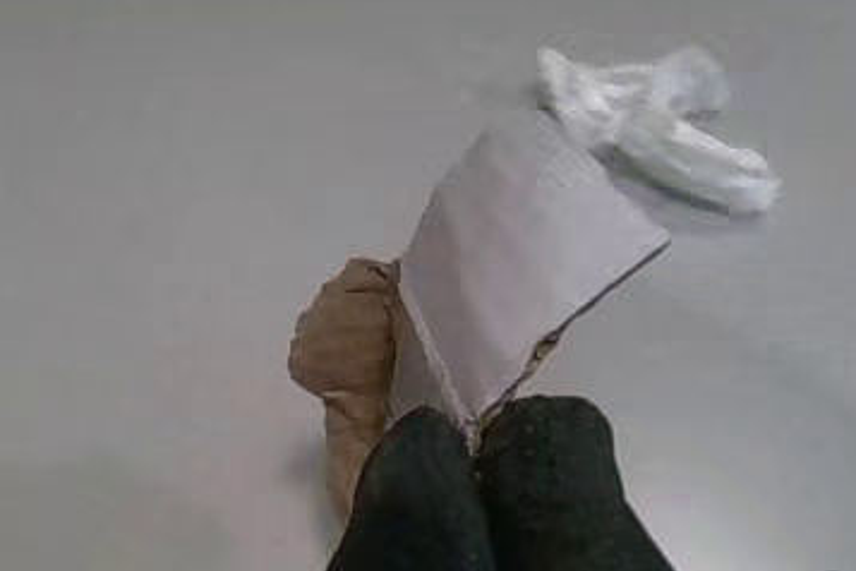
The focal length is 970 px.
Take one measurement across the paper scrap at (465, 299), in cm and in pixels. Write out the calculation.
Real size ≈ 3.7 cm
Edge pixels: (391, 375), (600, 164)
Apparent size = √((600 − 391)² + (375 − 164)²) = 297 px
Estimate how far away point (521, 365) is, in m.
0.101
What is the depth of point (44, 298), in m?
0.260
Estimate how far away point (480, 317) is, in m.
0.108
